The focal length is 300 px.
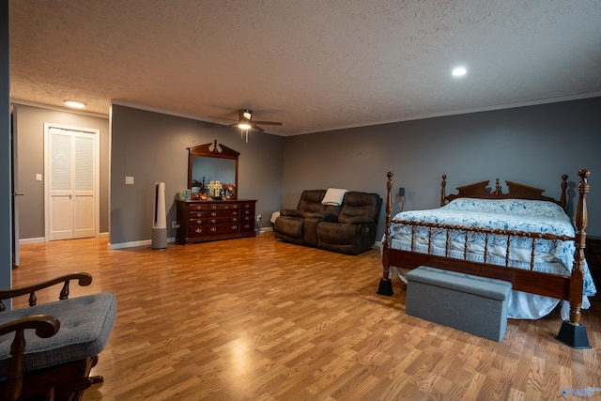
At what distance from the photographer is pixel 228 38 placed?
102 inches

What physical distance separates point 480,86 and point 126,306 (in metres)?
4.58

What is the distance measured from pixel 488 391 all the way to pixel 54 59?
4719 mm

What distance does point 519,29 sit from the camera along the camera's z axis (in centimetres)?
232

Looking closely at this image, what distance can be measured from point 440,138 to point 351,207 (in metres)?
1.97

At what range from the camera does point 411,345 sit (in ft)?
7.23

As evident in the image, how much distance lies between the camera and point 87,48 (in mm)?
2846

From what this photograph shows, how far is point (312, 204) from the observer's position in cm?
646

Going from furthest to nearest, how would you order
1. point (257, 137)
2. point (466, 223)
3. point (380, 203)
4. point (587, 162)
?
1. point (257, 137)
2. point (380, 203)
3. point (587, 162)
4. point (466, 223)

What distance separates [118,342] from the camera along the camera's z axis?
2.13 metres

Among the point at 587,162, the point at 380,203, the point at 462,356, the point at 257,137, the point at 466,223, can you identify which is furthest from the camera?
the point at 257,137

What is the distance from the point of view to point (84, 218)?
5844 millimetres

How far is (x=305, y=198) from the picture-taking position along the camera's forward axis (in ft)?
21.7

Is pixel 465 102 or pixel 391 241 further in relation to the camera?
pixel 465 102

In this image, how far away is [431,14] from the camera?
7.10 feet

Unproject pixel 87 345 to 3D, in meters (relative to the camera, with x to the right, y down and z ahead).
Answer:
(-0.91, 0.62, 1.27)

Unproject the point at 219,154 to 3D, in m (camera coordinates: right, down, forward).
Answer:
(-1.71, -0.97, 6.25)

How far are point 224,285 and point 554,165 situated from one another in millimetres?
4624

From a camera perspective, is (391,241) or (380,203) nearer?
(391,241)

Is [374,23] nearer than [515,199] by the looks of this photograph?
Yes

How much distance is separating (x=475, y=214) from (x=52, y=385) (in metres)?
3.91

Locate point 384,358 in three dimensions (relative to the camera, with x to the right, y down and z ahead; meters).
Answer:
(0.57, 1.07, 2.03)

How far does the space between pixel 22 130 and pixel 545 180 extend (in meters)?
8.19
